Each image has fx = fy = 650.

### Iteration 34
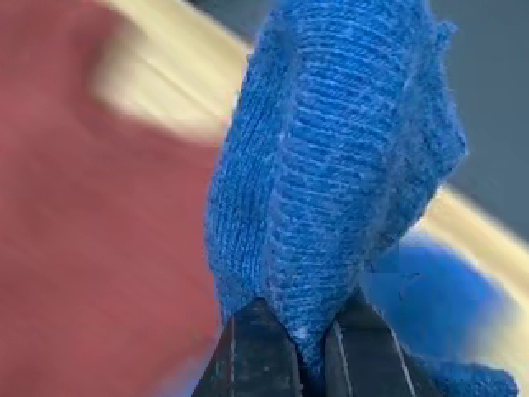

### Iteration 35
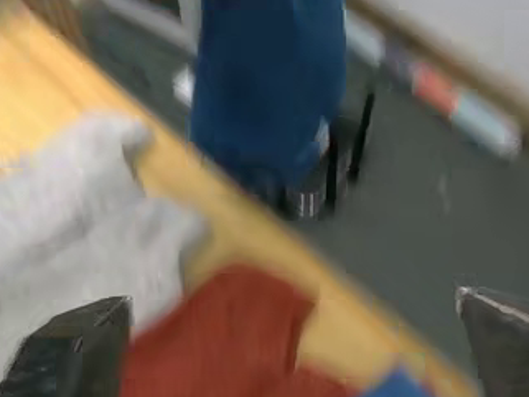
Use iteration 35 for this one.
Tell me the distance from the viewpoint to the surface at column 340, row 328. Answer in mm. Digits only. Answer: 360
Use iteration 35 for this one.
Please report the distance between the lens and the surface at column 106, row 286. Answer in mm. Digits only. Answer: 374

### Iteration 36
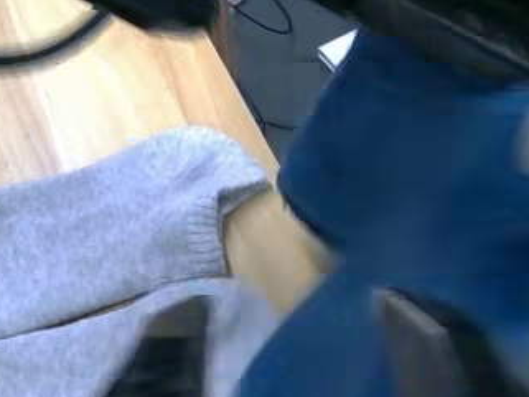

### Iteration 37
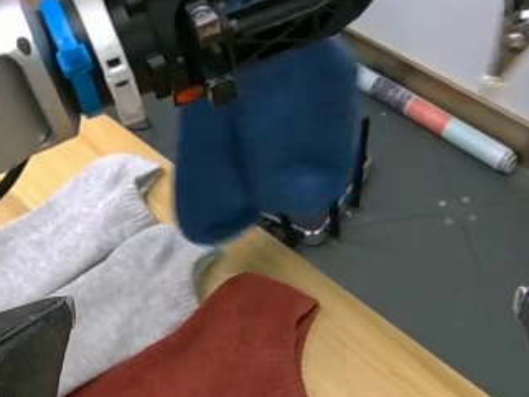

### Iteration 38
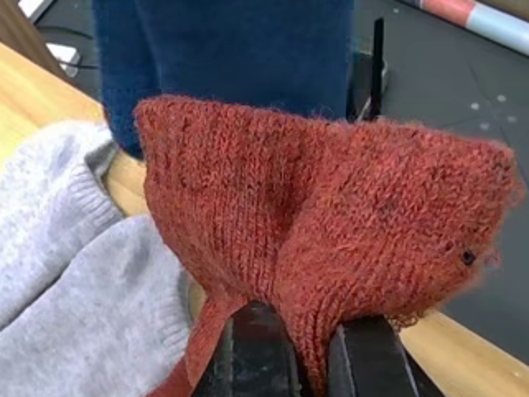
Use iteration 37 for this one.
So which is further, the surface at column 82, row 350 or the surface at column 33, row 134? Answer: surface at column 82, row 350
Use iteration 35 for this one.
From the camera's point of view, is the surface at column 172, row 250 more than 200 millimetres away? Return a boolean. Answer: True
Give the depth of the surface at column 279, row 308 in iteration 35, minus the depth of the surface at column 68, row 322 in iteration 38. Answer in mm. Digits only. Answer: 59
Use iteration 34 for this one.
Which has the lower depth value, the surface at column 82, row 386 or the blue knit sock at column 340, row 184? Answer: blue knit sock at column 340, row 184
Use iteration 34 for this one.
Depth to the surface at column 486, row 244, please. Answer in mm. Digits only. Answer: 212
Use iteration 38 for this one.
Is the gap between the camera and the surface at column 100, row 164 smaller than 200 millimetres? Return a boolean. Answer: False
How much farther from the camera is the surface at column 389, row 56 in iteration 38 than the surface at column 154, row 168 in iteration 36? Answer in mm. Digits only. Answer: 792
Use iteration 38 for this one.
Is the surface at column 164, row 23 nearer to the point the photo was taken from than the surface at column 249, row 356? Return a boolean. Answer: False
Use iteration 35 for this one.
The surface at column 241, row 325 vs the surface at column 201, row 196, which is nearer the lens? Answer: surface at column 241, row 325
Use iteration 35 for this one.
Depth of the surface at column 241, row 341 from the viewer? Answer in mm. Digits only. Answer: 349
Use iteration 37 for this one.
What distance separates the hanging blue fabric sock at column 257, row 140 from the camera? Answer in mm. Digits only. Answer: 356
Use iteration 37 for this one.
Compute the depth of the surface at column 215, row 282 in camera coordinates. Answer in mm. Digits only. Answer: 424
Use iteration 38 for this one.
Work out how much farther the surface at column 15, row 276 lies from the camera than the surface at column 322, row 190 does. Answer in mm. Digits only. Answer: 226
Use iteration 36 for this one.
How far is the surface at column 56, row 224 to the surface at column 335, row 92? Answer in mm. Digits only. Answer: 169
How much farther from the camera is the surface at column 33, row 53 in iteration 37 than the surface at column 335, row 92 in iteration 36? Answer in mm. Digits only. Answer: 44
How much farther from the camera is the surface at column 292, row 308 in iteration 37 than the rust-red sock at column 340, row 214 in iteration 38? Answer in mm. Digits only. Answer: 307
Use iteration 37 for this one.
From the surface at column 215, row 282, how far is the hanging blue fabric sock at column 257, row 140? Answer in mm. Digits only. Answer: 114
